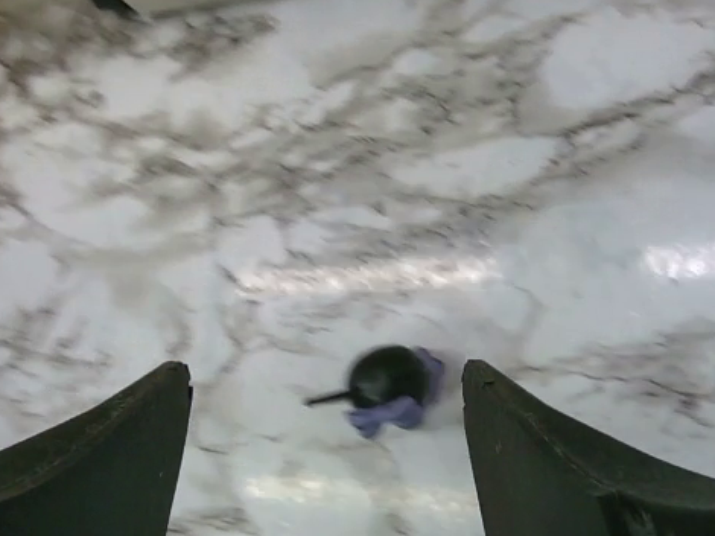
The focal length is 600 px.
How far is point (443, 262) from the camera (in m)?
0.280
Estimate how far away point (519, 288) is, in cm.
26.7
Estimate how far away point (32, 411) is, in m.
0.379
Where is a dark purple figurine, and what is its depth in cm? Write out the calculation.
Position in the image: (396, 379)
Edge pixels: (356, 361), (411, 428)
Apparent size = √((411 − 356)² + (428 − 361)²) = 87 px
Physical size ≈ 3.5 cm
Depth = focal length × physical size / apparent size = 600 × 3.5 / 87 = 24.1 cm
